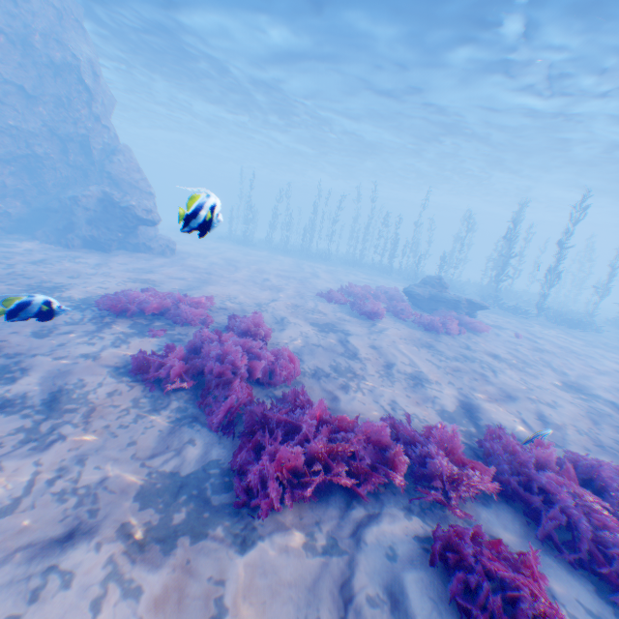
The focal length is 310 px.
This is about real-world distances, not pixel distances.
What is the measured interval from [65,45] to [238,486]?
23.2m

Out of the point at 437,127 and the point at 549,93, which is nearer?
the point at 549,93

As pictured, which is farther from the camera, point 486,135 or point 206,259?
point 486,135

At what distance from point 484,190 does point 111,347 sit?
5176cm

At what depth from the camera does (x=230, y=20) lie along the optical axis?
1623cm

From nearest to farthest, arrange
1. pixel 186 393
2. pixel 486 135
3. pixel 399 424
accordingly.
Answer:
pixel 399 424 < pixel 186 393 < pixel 486 135

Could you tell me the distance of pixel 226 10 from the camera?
1544 cm

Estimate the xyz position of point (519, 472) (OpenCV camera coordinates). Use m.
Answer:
(3.02, 2.34, 4.44)

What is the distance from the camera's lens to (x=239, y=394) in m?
5.10

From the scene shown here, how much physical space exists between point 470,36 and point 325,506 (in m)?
19.4

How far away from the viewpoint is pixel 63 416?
14.4ft

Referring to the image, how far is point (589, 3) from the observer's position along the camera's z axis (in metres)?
11.3

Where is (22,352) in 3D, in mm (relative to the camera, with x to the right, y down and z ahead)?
(-5371, 806, 5797)

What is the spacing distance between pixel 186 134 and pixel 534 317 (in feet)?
160

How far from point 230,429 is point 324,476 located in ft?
5.20

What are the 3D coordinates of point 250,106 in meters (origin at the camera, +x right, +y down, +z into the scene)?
(-5.49, -18.70, 28.56)

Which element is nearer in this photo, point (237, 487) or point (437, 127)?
point (237, 487)

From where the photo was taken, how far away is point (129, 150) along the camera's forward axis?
19203 millimetres

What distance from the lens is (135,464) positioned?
151 inches

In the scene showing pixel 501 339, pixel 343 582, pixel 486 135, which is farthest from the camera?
pixel 486 135

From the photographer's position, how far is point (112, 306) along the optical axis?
7.98 meters

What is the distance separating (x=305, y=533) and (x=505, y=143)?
32421mm

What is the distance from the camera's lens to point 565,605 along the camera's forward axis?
123 inches
